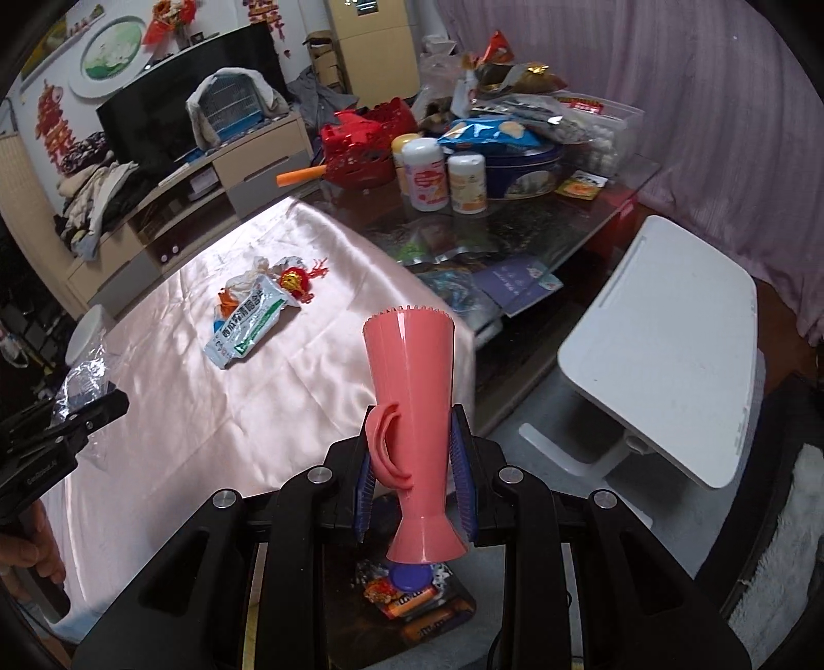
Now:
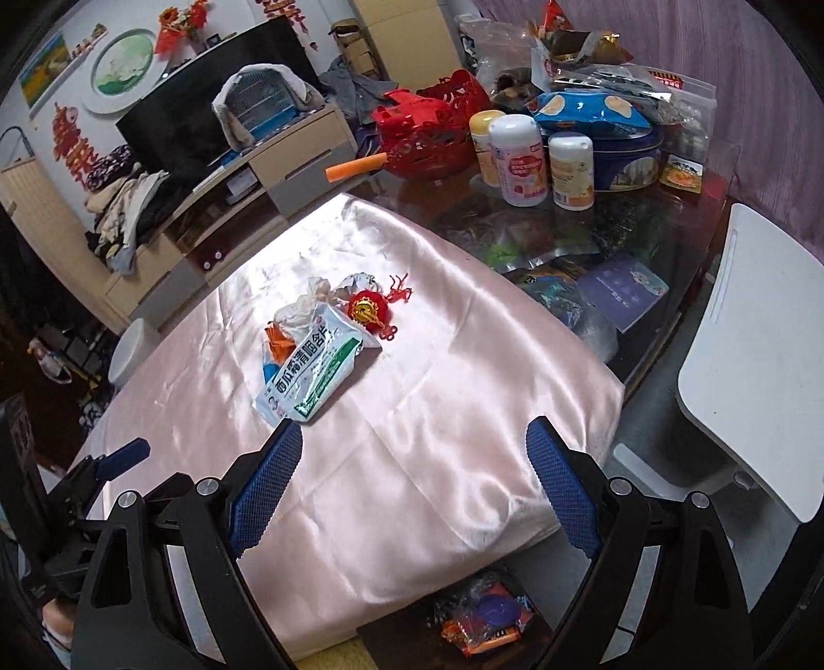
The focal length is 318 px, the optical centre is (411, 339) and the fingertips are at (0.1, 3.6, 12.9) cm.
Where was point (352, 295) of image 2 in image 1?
[283, 270]
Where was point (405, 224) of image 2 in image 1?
[331, 222]
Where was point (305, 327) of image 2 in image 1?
[247, 291]
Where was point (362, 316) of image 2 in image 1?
[289, 285]
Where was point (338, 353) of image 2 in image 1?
[269, 309]
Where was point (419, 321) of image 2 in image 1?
[330, 290]
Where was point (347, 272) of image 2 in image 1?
[283, 256]
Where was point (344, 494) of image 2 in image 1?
[263, 407]
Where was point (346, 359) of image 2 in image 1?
[274, 313]
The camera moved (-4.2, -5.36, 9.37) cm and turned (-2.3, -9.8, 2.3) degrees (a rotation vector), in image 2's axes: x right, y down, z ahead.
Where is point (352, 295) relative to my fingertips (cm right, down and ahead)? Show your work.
Match in image 1: (283, 270)
Lens distortion: too large to triangulate
Estimated depth ≈ 29.0 cm
Right of the camera = (x - centre x) · depth / focal length = (352 - 411) · 29.0 / 318 = -5.4 cm
Down from the camera = (y - centre y) · depth / focal length = (295 - 339) · 29.0 / 318 = -4.0 cm
Offset = (right, down, depth) - fingertips = (-5.4, -4.0, 29.0) - (0.1, 3.6, 12.9) = (-5.5, -7.6, 16.1) cm
Between the fingers? no
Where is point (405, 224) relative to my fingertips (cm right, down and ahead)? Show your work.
Match in image 1: (331, 222)
Lens distortion: too large to triangulate
Estimated depth ≈ 33.9 cm
Right of the camera ≈ -0.6 cm
Down from the camera ≈ -12.8 cm
Offset = (right, down, depth) - fingertips = (-0.6, -12.8, 33.9) - (0.1, 3.6, 12.9) = (-0.7, -16.4, 21.0) cm
Between the fingers? no
